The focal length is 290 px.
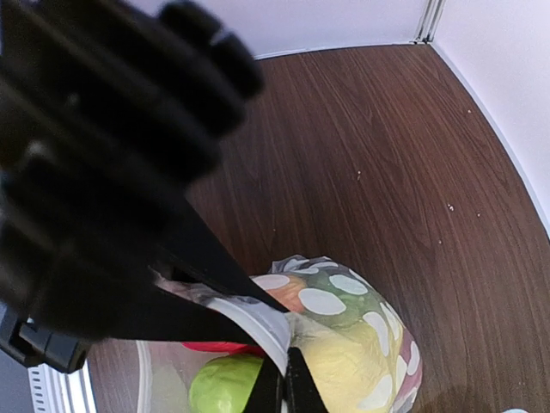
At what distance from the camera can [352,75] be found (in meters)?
0.47

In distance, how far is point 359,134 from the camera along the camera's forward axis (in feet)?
1.35

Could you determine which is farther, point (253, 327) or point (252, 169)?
point (252, 169)

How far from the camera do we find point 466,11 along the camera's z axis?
40.7 centimetres

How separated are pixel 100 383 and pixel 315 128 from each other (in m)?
0.46

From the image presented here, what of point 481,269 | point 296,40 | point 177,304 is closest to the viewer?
point 177,304

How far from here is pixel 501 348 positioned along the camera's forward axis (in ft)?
0.89

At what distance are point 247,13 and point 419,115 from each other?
356mm

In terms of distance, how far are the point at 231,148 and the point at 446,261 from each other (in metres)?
0.33

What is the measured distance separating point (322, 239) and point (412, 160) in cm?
18.1

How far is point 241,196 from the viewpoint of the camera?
37.6 cm

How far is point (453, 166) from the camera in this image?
38.4 centimetres

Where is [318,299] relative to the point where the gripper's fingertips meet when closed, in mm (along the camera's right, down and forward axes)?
(20, -1, 65)

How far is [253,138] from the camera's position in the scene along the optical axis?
413mm

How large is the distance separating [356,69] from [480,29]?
0.894 ft

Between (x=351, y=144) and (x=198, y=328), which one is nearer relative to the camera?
(x=198, y=328)

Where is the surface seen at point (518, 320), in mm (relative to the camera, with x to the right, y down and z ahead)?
(328, 158, 283)

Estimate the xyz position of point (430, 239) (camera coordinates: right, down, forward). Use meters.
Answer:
(0.194, 0.045, 0.340)

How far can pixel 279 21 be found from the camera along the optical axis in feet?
1.60

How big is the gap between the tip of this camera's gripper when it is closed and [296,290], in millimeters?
74

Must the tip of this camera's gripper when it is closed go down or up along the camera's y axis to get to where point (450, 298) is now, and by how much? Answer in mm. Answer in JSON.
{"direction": "down", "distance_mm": 62}

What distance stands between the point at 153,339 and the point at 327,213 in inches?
11.83

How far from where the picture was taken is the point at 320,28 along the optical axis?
1.711 ft

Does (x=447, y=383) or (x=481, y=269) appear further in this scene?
(x=481, y=269)

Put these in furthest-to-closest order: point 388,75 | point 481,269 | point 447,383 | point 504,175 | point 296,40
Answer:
1. point 296,40
2. point 388,75
3. point 504,175
4. point 481,269
5. point 447,383

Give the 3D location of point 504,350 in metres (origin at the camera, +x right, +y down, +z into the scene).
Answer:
(0.296, 0.191, 0.269)

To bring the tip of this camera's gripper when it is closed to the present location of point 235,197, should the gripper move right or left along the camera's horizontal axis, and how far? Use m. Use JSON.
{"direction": "left", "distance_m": 0.058}
